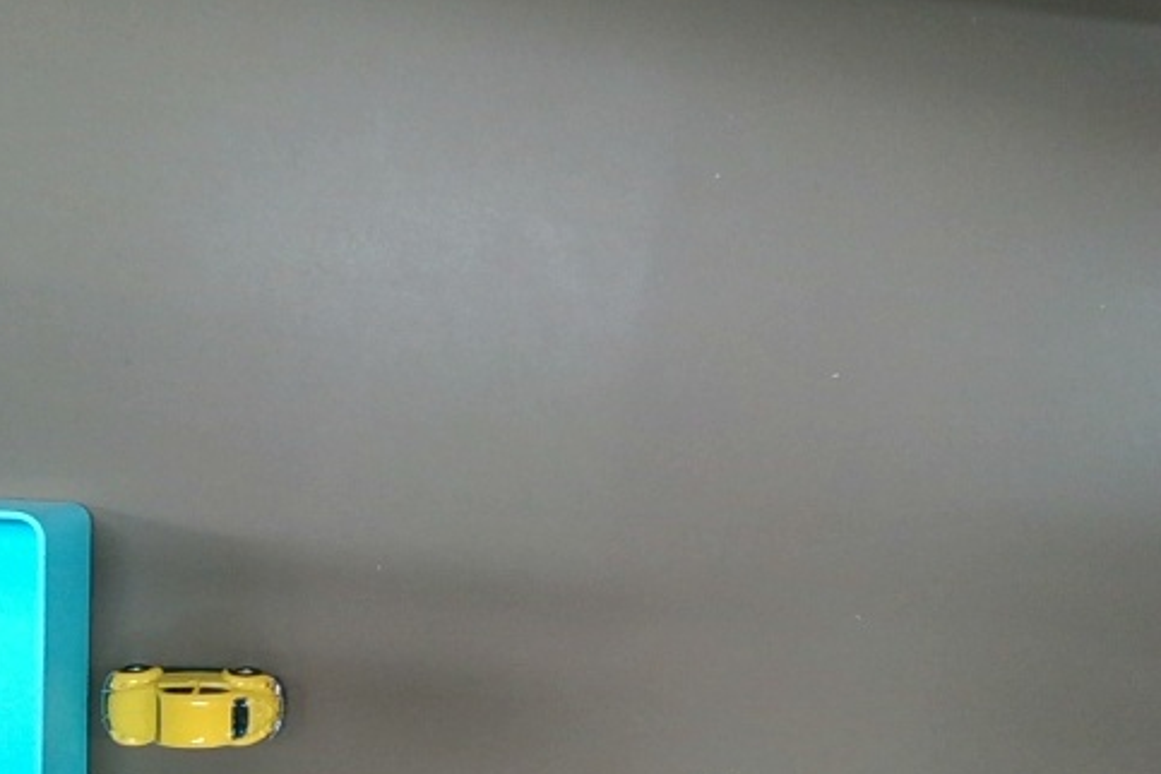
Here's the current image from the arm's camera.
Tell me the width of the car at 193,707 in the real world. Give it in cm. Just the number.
4.9
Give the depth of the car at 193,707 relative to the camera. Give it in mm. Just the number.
578
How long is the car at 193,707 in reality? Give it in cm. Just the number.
11.4
